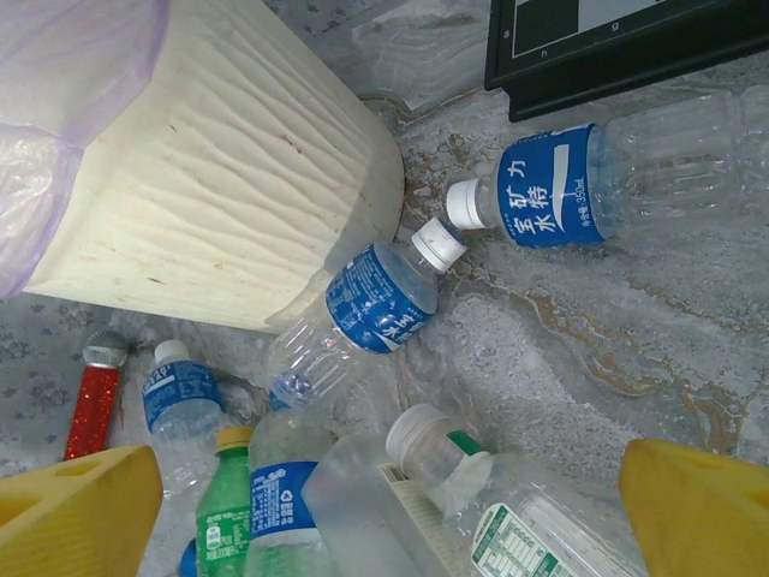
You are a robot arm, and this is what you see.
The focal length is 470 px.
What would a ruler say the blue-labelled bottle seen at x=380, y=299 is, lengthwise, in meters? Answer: 0.161 m.
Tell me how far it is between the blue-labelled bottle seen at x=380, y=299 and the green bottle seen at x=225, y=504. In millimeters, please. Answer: 187 mm.
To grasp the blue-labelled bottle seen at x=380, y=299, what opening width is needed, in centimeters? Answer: 6.2 cm.
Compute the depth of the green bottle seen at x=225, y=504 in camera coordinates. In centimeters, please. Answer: 32.9 cm.
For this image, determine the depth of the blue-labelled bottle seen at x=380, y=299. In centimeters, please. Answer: 28.7 cm.
